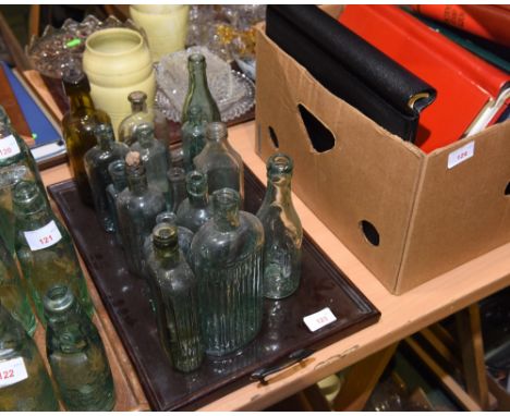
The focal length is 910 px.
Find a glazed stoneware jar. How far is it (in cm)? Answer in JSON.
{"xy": [118, 70], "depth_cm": 143.4}
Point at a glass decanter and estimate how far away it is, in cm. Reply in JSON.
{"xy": [228, 276], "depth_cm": 112.3}
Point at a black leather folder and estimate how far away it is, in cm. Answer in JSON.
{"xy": [351, 66], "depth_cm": 120.8}
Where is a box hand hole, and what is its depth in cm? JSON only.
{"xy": [316, 131], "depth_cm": 132.9}
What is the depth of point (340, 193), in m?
1.286
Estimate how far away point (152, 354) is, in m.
1.167
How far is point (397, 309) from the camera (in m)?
1.247
